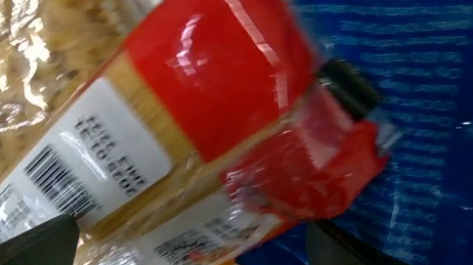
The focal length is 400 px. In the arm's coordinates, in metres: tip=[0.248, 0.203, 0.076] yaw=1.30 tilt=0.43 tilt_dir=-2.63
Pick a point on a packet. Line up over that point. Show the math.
Packet: at (215, 135)
Going straight down, the gripper lands at: (189, 224)
Error right in the image ≈ 0.012 m
Error up in the image ≈ 0.045 m
Image right, in the arm's axes = (cos(yaw), sin(yaw)) = (cos(1.30), sin(1.30)) = (0.267, 0.964)
Image up, in the arm's axes = (-sin(yaw), cos(yaw)) = (-0.964, 0.267)
Move = error right * image right + error up * image up = 0.012 * (0.267, 0.964) + 0.045 * (-0.964, 0.267) = (-0.040, 0.024) m
Target = tip + move = (0.248, 0.203) + (-0.040, 0.024) = (0.208, 0.227) m
Distance to move = sqrt((-0.040)^2 + 0.024^2) = 0.047 m
Lined up before moving (within 0.02 m)? 0.047 >= 0.02, so no
